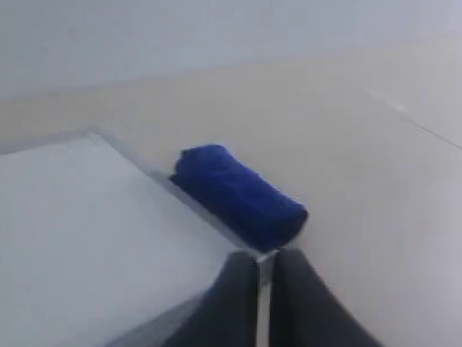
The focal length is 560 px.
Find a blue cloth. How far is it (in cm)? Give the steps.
Location: (230, 190)
Endpoints: (181, 154), (293, 238)
Apparent size = sqrt((293 - 181)**2 + (238 - 154)**2) = 140 px
True size ~ 15.6 cm
Distance = focal length * true size / apparent size = 560 * 15.6 / 140 = 62.4 cm
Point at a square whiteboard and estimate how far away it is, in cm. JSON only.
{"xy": [44, 251], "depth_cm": 50.0}
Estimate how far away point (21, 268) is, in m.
0.478
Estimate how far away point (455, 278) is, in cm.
57.1
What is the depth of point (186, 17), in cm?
83.0
